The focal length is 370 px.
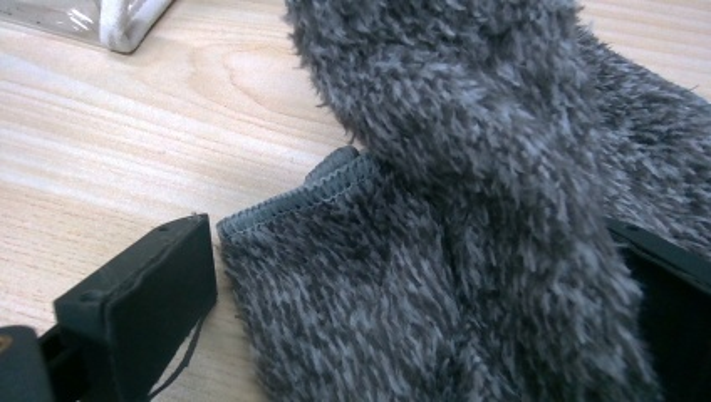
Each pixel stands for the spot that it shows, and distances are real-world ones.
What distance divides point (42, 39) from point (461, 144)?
16.6 centimetres

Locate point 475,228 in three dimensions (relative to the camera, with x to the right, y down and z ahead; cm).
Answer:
(2.4, 0.6, 7.3)

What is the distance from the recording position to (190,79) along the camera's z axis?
131 millimetres

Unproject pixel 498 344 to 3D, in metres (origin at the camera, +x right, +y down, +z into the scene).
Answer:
(0.031, 0.031, 0.078)

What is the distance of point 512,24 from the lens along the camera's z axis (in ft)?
0.192

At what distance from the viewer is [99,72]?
0.431ft

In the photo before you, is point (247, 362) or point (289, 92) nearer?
point (247, 362)

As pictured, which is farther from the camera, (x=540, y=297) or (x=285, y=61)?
(x=285, y=61)

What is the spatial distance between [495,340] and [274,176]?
75 millimetres

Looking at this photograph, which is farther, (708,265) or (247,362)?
(247,362)

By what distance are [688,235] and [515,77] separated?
6.5cm

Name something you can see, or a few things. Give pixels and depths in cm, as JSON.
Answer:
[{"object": "grey fuzzy cloth", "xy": [470, 252], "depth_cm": 7.7}]

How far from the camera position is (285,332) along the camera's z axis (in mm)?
87

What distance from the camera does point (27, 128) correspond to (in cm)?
11.9

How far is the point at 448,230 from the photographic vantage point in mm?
72

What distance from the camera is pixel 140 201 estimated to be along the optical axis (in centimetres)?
10.8

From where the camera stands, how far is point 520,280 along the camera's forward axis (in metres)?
0.064

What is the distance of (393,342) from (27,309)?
0.304 feet
